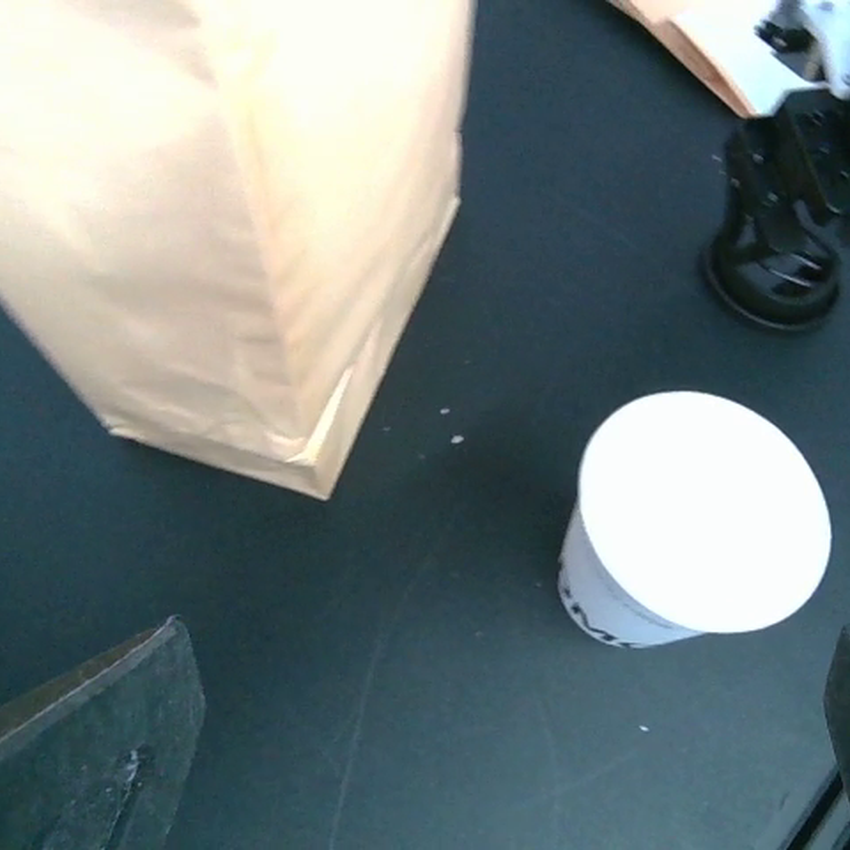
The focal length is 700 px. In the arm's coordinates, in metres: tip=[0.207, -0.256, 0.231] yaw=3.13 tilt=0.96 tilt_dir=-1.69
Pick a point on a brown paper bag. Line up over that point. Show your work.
Brown paper bag: pixel (208, 213)
Going straight down, the gripper lands at: (432, 764)
Offset right in the image ≈ -0.072 m
Offset up in the image ≈ 0.110 m
Image right, in the arm's axes = (cos(yaw), sin(yaw)) = (cos(3.13), sin(3.13)) = (-1.000, 0.012)
Image up, in the arm's axes = (-sin(yaw), cos(yaw)) = (-0.012, -1.000)
Move = offset right × image right + offset up × image up = -0.072 × (-1.000, 0.012) + 0.110 × (-0.012, -1.000) = (0.071, -0.111) m
New position = tip + move = (0.207, -0.256) + (0.071, -0.111) = (0.278, -0.367) m
Length of the move = √(0.071² + (-0.111)²) = 0.132 m
Lined up before moving (within 0.02 m)? 0.132 ≥ 0.02, so no
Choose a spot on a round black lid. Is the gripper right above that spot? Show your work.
Round black lid: pixel (771, 298)
Going straight down, the gripper lands at: (432, 764)
Offset right in the image ≈ 0.180 m
Offset up in the image ≈ 0.248 m
Image right, in the arm's axes = (cos(yaw), sin(yaw)) = (cos(3.13), sin(3.13)) = (-1.000, 0.012)
Image up, in the arm's axes = (-sin(yaw), cos(yaw)) = (-0.012, -1.000)
Move = offset right × image right + offset up × image up = 0.180 × (-1.000, 0.012) + 0.248 × (-0.012, -1.000) = (-0.183, -0.246) m
New position = tip + move = (0.207, -0.256) + (-0.183, -0.246) = (0.024, -0.502) m
Length of the move = √((-0.183)² + (-0.246)²) = 0.307 m
Lined up (within 0.02 m)? 0.307 ≥ 0.02, so no
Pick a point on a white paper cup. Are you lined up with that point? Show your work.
White paper cup: pixel (693, 533)
Going straight down, the gripper lands at: (432, 764)
Offset right in the image ≈ 0.077 m
Offset up in the image ≈ 0.065 m
Image right, in the arm's axes = (cos(yaw), sin(yaw)) = (cos(3.13), sin(3.13)) = (-1.000, 0.012)
Image up, in the arm's axes = (-sin(yaw), cos(yaw)) = (-0.012, -1.000)
Move = offset right × image right + offset up × image up = 0.077 × (-1.000, 0.012) + 0.065 × (-0.012, -1.000) = (-0.078, -0.064) m
New position = tip + move = (0.207, -0.256) + (-0.078, -0.064) = (0.129, -0.320) m
Length of the move = √((-0.078)² + (-0.064)²) = 0.101 m
Lined up (within 0.02 m)? 0.101 ≥ 0.02, so no
